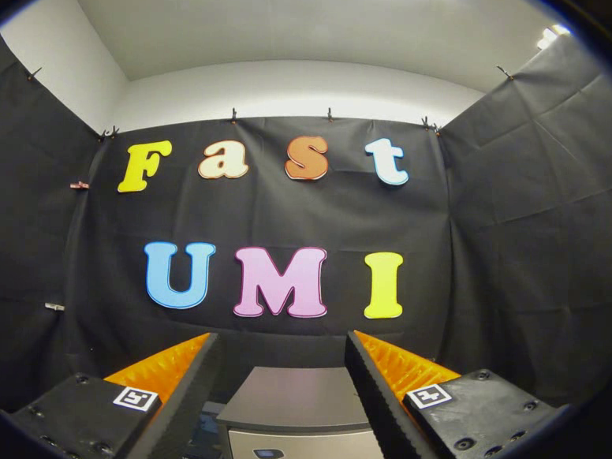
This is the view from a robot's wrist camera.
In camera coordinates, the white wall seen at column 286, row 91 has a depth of 192.2 cm.
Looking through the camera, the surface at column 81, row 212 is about 98.4 cm away.
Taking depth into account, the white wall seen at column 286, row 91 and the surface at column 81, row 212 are 188.3 cm apart.
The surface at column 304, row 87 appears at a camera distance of 195.5 cm.
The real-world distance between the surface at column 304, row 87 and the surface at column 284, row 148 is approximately 127.8 cm.
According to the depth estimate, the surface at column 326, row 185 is 110.1 cm from the camera.
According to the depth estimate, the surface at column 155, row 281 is 92.2 cm from the camera.
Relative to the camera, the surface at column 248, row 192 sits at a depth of 107.7 cm.
